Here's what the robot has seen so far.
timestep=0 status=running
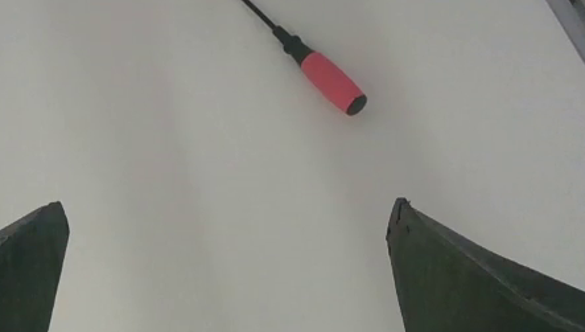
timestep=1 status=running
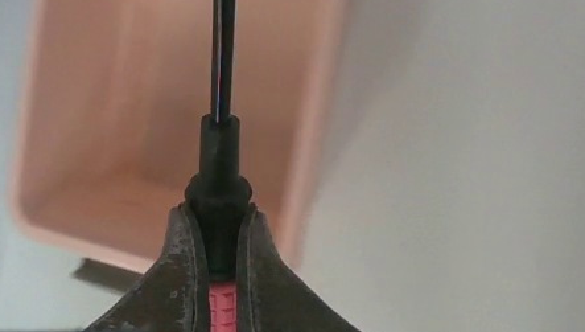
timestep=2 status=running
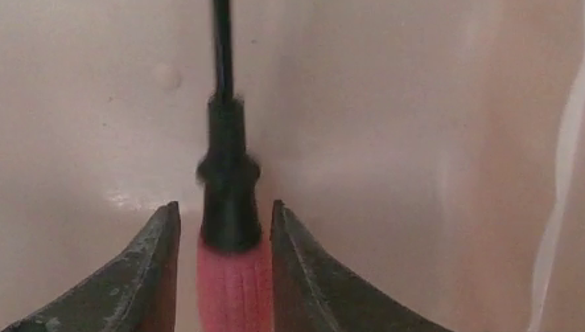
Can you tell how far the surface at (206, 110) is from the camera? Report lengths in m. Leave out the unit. 0.151
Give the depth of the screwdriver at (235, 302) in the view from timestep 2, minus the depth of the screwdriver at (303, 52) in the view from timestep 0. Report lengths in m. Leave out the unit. -0.281
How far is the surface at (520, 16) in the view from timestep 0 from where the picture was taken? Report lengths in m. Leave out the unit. 0.427
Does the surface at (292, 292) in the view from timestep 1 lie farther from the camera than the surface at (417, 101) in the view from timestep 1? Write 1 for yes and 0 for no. 0
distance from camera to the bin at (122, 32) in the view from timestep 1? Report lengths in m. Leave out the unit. 0.467
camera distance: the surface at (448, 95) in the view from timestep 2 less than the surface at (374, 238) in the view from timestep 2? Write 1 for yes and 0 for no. 1
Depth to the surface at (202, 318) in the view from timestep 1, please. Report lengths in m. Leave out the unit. 0.080
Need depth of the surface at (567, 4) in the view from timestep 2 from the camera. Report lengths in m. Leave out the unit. 0.137
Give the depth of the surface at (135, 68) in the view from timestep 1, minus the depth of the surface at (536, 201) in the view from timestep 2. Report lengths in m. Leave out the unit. 0.324
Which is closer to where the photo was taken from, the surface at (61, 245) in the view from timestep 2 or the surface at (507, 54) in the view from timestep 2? surface at (507, 54) in the view from timestep 2
